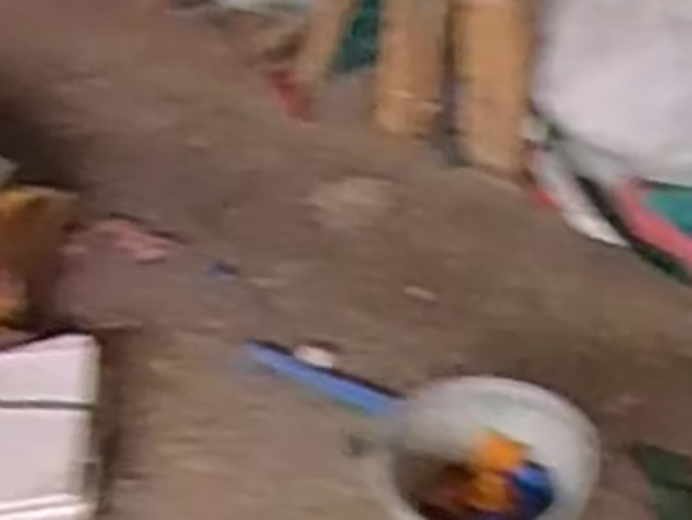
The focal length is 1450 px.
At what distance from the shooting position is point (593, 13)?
2.11 m

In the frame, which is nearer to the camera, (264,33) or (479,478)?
(479,478)

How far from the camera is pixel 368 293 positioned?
6.839ft

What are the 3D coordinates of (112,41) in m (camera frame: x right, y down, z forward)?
(-0.424, -0.397, 2.635)

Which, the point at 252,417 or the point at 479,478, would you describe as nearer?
the point at 479,478

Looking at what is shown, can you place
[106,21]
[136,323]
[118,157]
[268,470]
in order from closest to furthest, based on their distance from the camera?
[268,470]
[136,323]
[118,157]
[106,21]

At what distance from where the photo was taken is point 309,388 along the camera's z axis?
1932mm

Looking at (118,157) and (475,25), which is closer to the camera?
(475,25)

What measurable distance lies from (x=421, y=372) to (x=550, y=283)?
246 mm

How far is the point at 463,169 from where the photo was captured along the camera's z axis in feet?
7.37

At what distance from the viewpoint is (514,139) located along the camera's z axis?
215.0 centimetres

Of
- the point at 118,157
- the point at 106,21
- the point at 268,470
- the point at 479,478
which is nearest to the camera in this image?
the point at 479,478

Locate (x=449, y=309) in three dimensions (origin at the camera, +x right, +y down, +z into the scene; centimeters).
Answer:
(14.7, 7.0, 205.1)

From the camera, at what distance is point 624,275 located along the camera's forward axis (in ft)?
6.72

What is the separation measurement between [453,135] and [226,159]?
0.37m

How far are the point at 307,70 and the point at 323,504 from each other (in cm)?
86.0

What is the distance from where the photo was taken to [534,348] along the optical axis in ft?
6.55

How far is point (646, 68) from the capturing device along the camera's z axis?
204.6cm

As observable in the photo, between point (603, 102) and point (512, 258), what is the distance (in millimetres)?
265

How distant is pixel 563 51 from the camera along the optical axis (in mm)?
2134

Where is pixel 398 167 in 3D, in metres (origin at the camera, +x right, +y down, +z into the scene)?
(0.083, -0.146, 2.275)

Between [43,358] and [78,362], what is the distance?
0.04m

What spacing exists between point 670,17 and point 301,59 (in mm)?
636
